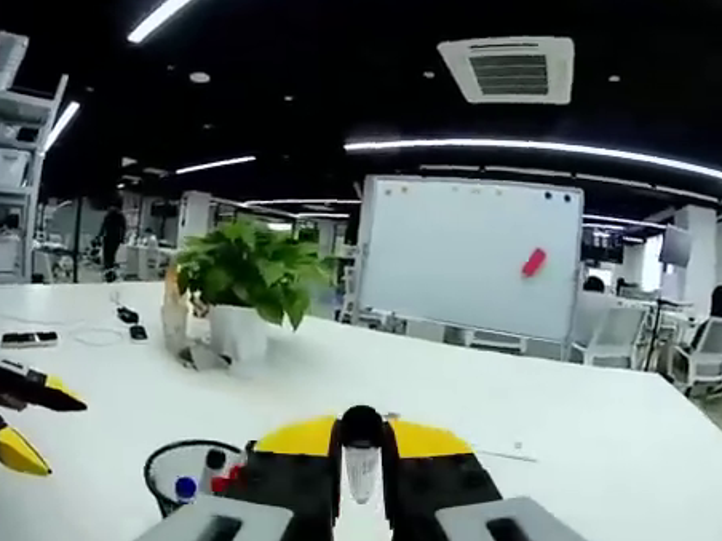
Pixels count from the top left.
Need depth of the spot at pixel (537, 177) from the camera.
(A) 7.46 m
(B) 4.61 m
B

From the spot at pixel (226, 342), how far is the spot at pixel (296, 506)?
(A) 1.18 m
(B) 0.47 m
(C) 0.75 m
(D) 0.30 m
C

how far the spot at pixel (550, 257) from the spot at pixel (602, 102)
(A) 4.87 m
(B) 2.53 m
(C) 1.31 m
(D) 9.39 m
B

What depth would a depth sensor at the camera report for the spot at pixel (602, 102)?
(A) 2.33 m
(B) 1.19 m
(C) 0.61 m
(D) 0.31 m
A

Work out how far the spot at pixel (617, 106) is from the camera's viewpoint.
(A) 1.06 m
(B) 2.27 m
B

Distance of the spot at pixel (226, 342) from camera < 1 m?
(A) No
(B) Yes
B

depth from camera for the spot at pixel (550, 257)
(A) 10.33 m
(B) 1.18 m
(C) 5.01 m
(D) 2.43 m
B

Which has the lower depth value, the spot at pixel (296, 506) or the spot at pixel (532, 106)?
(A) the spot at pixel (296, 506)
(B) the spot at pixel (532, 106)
A

